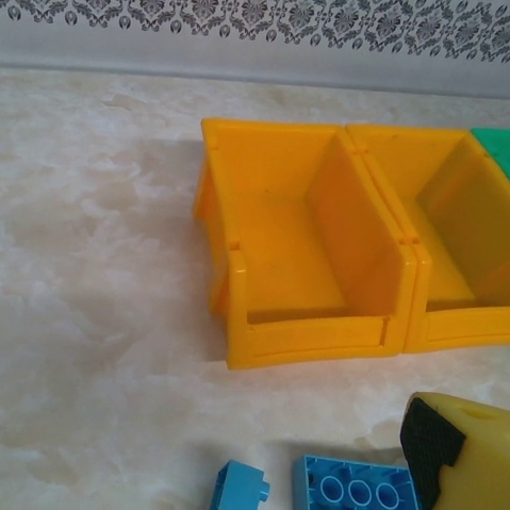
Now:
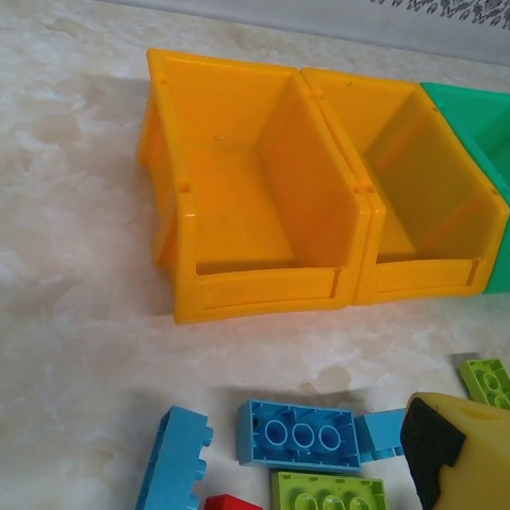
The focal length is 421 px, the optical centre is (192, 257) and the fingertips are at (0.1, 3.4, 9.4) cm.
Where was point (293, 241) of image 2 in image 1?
[344, 288]
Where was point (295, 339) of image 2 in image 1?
[347, 390]
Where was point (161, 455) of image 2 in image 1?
[220, 507]
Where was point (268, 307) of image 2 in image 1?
[319, 358]
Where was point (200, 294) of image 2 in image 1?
[251, 342]
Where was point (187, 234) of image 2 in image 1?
[238, 289]
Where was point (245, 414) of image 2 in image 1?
[300, 470]
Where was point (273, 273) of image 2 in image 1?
[322, 323]
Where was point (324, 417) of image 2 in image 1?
[380, 474]
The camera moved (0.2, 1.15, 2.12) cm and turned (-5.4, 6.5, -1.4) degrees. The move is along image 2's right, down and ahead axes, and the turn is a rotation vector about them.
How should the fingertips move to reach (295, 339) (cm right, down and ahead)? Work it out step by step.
In image 1: (347, 390)
Lens distortion: small
Without the rotation = (347, 390) rotated by (5.4, -6.5, 1.4) degrees = (289, 347)
Disparity in y = 347 - 339 = 8 px, too small to triangulate
Depth ~ 28.5 cm
Right of the camera = (x - centre x) * depth / focal length = (295 - 192) * 28.5 / 421 = 7.0 cm
Down from the camera = (y - centre y) * depth / focal length = (339 - 257) * 28.5 / 421 = 5.6 cm
Offset = (right, down, depth) - fingertips = (7.0, 5.6, 28.5) - (0.1, 3.4, 9.4) = (6.9, 2.2, 19.1) cm
Between the fingers? no
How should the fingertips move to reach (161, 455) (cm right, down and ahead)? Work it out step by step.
In image 1: (220, 507)
Lens distortion: small
Without the rotation = (220, 507) rotated by (5.4, -6.5, 1.4) degrees = (167, 456)
Disparity in x = 167 - 161 = 6 px, too small to triangulate
Depth ~ 19.7 cm
Right of the camera = (x - centre x) * depth / focal length = (161 - 192) * 19.7 / 421 = -1.5 cm
Down from the camera = (y - centre y) * depth / focal length = (455 - 257) * 19.7 / 421 = 9.3 cm
Offset = (right, down, depth) - fingertips = (-1.5, 9.3, 19.7) - (0.1, 3.4, 9.4) = (-1.6, 5.9, 10.3) cm
Between the fingers? no
